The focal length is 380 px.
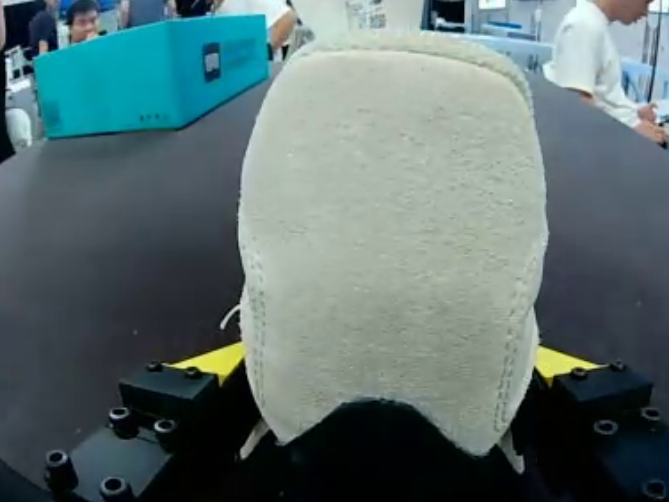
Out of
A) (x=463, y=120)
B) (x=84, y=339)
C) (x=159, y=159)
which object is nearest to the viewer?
(x=463, y=120)

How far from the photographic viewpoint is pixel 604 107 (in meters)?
0.90

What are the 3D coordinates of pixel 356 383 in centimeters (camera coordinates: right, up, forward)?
(0.4, -2.6, 7.0)

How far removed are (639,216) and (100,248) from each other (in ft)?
1.31

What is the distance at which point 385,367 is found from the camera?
0.225 feet

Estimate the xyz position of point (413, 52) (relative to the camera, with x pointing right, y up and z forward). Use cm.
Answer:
(1.4, 3.6, 6.0)

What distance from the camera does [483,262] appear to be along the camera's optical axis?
0.06m

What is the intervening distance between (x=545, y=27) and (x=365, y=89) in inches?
210.03

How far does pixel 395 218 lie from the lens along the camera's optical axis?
0.07 metres

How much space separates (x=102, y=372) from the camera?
0.471 ft

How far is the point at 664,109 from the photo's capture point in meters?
1.28

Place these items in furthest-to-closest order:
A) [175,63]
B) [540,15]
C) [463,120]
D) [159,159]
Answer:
[540,15] > [175,63] > [159,159] > [463,120]

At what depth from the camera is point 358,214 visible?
66 millimetres

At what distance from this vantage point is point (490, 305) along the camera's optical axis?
6.4 cm

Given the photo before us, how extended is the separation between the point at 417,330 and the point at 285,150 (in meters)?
0.04

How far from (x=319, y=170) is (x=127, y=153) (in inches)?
15.78

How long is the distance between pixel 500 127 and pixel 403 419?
0.06 meters

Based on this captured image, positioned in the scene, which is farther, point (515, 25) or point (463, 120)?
point (515, 25)

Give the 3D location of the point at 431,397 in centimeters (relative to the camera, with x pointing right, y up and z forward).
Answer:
(1.8, -2.9, 6.8)

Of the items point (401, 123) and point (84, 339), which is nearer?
point (401, 123)

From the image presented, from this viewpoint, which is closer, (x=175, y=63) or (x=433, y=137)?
(x=433, y=137)

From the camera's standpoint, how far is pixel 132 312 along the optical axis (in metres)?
0.18

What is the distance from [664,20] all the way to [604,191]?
3377 mm
